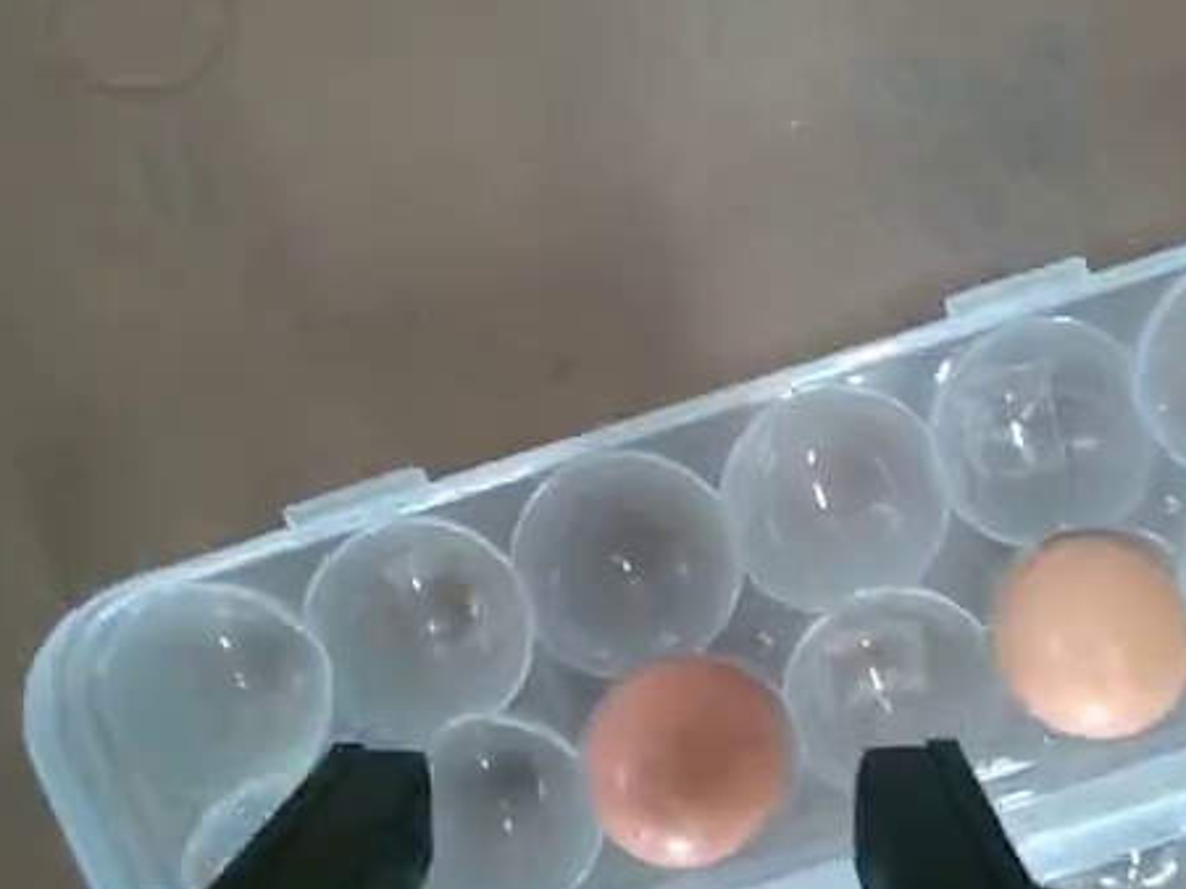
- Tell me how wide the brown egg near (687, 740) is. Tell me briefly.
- Looks like 4.3 cm.
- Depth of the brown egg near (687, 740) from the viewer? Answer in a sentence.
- Its depth is about 21.2 cm.
